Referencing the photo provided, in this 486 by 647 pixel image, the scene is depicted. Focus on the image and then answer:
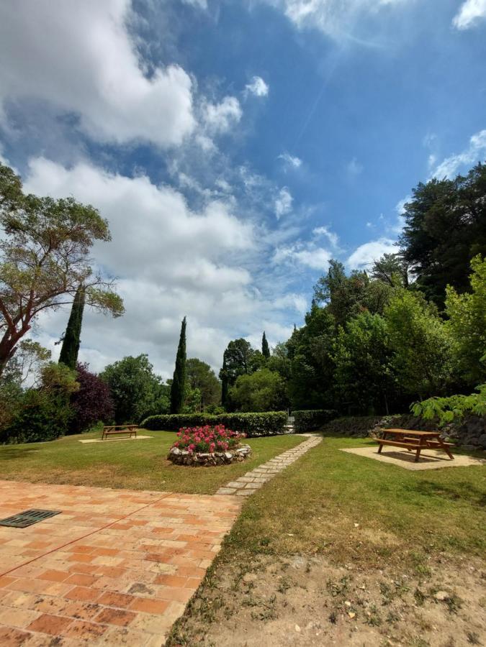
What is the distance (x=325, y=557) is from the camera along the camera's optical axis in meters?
3.04

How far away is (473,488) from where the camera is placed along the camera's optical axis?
549 cm

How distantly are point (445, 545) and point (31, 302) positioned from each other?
1518cm

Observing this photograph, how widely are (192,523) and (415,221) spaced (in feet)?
106

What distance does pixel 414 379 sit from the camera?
14.0 metres

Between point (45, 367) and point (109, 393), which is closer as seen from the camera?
point (45, 367)

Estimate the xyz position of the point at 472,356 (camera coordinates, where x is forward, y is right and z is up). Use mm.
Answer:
(10852, 8649, -1234)

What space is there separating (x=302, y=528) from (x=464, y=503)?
301 cm

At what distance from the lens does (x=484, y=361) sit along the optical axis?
10.6 metres

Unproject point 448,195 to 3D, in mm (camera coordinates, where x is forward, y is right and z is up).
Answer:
(24562, 17552, 10955)

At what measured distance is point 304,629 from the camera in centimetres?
206

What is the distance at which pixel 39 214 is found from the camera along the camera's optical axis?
1342cm

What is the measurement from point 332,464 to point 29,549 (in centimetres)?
684

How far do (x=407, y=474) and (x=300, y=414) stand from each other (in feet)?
48.3

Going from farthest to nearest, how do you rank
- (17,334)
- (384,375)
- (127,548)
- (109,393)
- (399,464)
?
(109,393) → (384,375) → (17,334) → (399,464) → (127,548)

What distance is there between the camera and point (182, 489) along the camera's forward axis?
230 inches

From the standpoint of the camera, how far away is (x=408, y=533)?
11.7ft

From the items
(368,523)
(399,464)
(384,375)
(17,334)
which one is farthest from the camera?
(384,375)

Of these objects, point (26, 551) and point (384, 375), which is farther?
point (384, 375)

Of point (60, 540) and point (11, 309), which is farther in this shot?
point (11, 309)

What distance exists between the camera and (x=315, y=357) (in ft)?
78.2

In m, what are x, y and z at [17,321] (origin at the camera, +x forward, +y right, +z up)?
(12.74, -9.96, 0.08)

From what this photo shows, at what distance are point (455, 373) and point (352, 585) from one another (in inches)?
557
